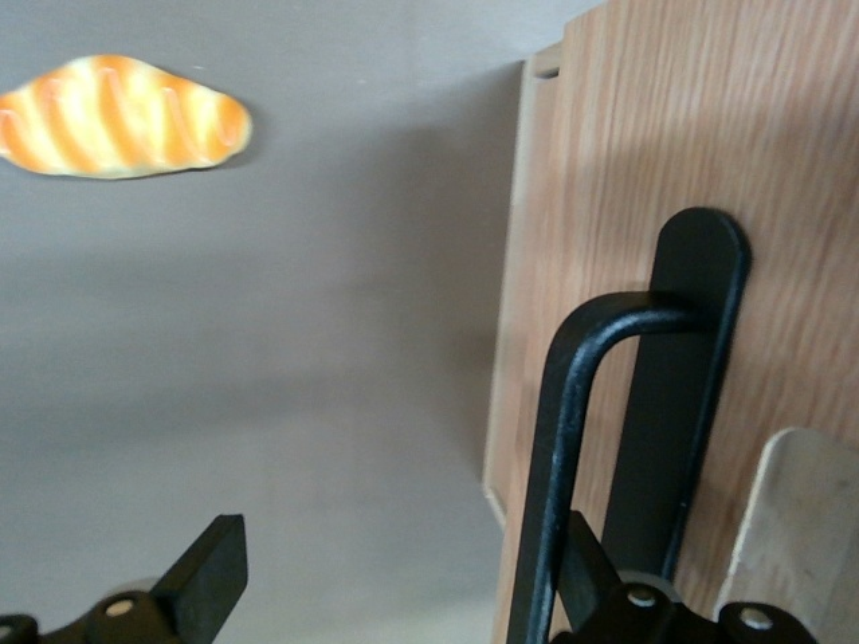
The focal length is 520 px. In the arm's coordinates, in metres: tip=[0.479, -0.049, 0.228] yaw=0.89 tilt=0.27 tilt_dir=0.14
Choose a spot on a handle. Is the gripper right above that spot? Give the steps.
Handle: at (565, 443)
Where the gripper would land: (351, 299)
Offset right in the image ~ 0.040 m
Offset up in the image ~ 0.034 m (measured parallel to the ground, though from here the point appears below the landing spot)
Image right, in the arm's axes = (cos(yaw), sin(yaw)) = (cos(0.89), sin(0.89)) = (0.629, 0.777)
Image up, in the arm's axes = (-sin(yaw), cos(yaw)) = (-0.777, 0.629)
Move = offset right * image right + offset up * image up = 0.040 * (0.629, 0.777) + 0.034 * (-0.777, 0.629) = (-0.001, 0.052) m
Target = tip + move = (0.479, -0.049) + (-0.001, 0.052) = (0.478, 0.003) m
Length of the move = sqrt((-0.001)**2 + 0.052**2) = 0.052 m
Lined up (within 0.02 m)? 0.052 >= 0.02, so no
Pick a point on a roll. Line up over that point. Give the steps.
Roll: at (121, 114)
Where the gripper would land: (351, 299)
Offset right in the image ~ -0.117 m
Offset up in the image ~ 0.121 m
Image right, in the arm's axes = (cos(yaw), sin(yaw)) = (cos(0.89), sin(0.89)) = (0.629, 0.777)
Image up, in the arm's axes = (-sin(yaw), cos(yaw)) = (-0.777, 0.629)
Move = offset right * image right + offset up * image up = -0.117 * (0.629, 0.777) + 0.121 * (-0.777, 0.629) = (-0.168, -0.015) m
Target = tip + move = (0.479, -0.049) + (-0.168, -0.015) = (0.311, -0.064) m
Length of the move = sqrt((-0.168)**2 + (-0.015)**2) = 0.169 m
Lined up to begin with (within 0.02 m)? 0.169 >= 0.02, so no
